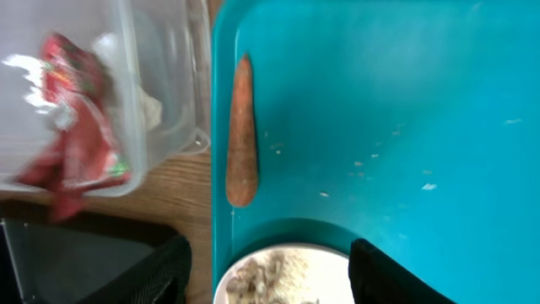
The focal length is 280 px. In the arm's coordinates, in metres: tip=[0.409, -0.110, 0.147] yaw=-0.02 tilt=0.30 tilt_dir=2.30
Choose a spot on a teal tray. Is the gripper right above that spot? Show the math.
Teal tray: pixel (396, 97)
Where the gripper would land: (305, 153)
Error right in the picture: about 0.068 m
Error up in the picture: about 0.048 m
Picture right, in the arm's axes = (cos(yaw), sin(yaw)) = (cos(-0.02), sin(-0.02)) = (1.000, -0.020)
Picture up, in the arm's axes = (-sin(yaw), cos(yaw)) = (0.020, 1.000)
Move = error right * picture right + error up * picture up = 0.068 * (1.000, -0.020) + 0.048 * (0.020, 1.000) = (0.069, 0.047) m
Goal = tip + move = (0.409, -0.110) + (0.069, 0.047) = (0.478, -0.063) m
Distance to move = sqrt(0.069^2 + 0.047^2) = 0.083 m
Lined up (within 0.02 m)? 0.083 >= 0.02, so no
